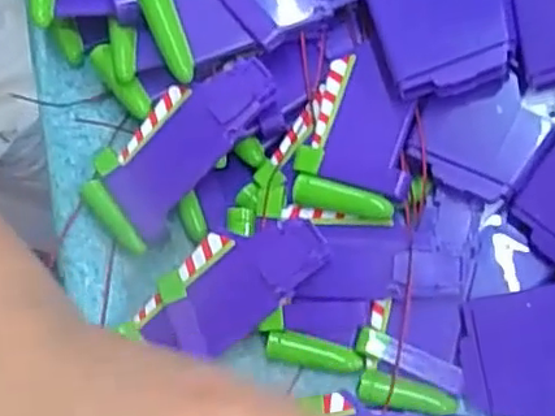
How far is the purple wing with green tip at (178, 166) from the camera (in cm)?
28.9
